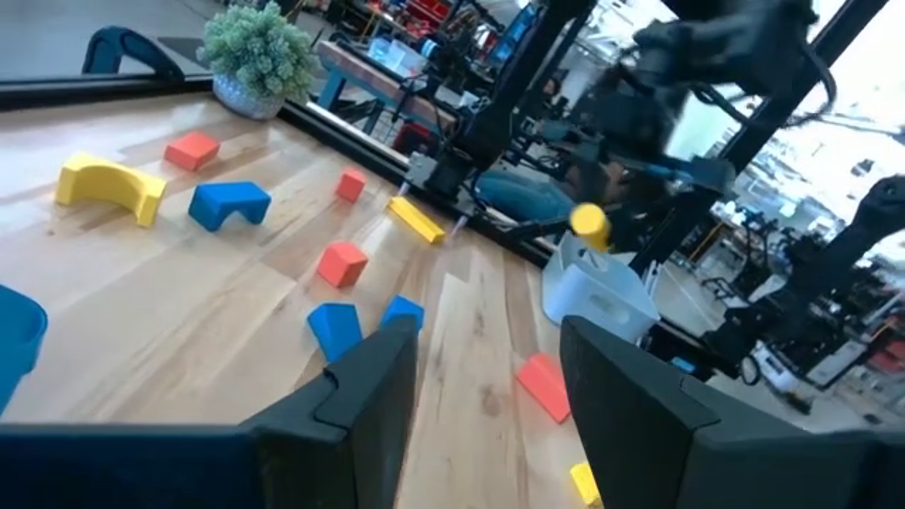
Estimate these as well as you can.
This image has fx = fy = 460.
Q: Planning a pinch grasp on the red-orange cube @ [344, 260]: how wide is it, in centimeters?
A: about 3.8cm
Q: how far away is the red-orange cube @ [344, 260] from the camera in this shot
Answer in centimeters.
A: about 41.6cm
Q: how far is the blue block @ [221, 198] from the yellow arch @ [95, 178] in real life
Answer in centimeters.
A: about 8.6cm
